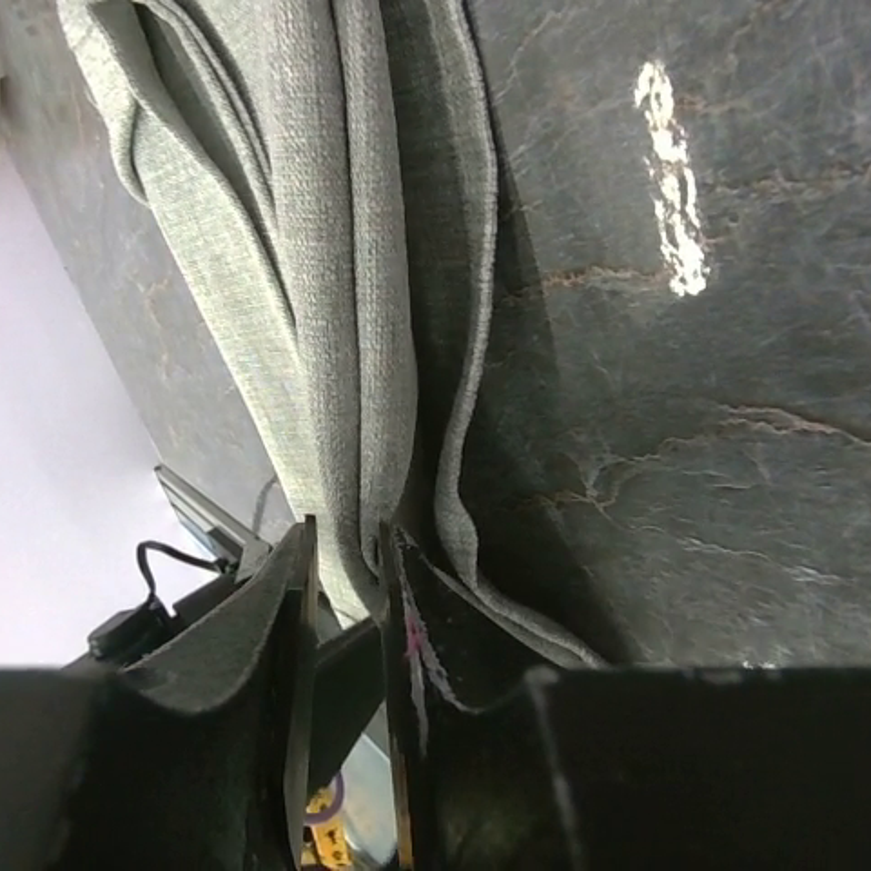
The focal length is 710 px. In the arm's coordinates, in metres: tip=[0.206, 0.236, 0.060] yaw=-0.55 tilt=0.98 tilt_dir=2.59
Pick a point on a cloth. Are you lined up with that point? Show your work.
Cloth: pixel (302, 140)
Where the gripper would land, going straight down: (524, 434)
Offset right in the image ≈ -0.050 m
Offset up in the image ≈ 0.059 m
Image right, in the arm's axes = (cos(yaw), sin(yaw)) = (cos(-0.55), sin(-0.55)) = (0.853, -0.523)
Image up, in the arm's axes = (-sin(yaw), cos(yaw)) = (0.523, 0.853)
Move = offset right * image right + offset up * image up = -0.050 * (0.853, -0.523) + 0.059 * (0.523, 0.853) = (-0.012, 0.076) m
Goal = tip + move = (0.206, 0.236) + (-0.012, 0.076) = (0.194, 0.312) m
Distance to move = sqrt((-0.012)^2 + 0.076^2) = 0.077 m
Lined up (within 0.02 m)? 0.077 >= 0.02, so no
